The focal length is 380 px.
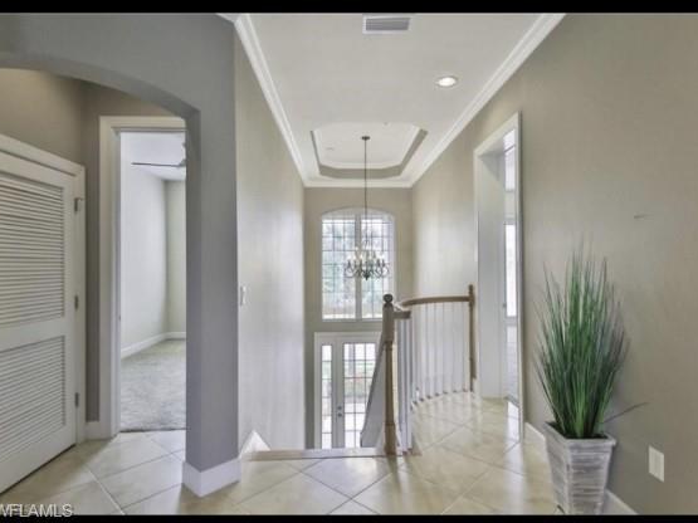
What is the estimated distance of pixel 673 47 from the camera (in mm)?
1555

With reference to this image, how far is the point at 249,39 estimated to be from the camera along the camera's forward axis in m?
2.61

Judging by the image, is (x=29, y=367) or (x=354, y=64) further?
(x=354, y=64)

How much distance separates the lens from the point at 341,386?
7.38 m

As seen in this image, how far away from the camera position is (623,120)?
1.85m

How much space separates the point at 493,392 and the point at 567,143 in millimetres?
2506

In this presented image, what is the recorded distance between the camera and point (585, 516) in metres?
1.81

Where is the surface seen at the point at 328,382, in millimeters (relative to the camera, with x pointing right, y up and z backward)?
(-390, -2371, -7390)

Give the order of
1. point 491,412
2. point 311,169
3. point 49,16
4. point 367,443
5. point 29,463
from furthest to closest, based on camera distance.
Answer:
point 311,169, point 367,443, point 491,412, point 29,463, point 49,16

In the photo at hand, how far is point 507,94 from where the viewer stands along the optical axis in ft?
10.1

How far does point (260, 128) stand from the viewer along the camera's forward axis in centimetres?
317

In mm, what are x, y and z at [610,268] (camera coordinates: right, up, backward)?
(1361, -36, -1933)

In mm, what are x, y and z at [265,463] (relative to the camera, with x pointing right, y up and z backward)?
(-545, -1329, -2499)

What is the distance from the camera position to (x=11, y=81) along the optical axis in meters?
2.37

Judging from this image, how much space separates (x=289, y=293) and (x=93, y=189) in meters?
2.57

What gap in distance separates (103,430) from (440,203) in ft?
14.6

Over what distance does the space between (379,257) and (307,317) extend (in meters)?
1.85

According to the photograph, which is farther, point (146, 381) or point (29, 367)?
point (146, 381)

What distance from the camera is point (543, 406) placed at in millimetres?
2559

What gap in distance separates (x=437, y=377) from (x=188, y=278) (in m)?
2.75

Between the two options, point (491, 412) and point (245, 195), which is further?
point (491, 412)

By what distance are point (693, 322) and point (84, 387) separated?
3.76 meters

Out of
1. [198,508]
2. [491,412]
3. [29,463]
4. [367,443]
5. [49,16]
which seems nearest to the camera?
[49,16]
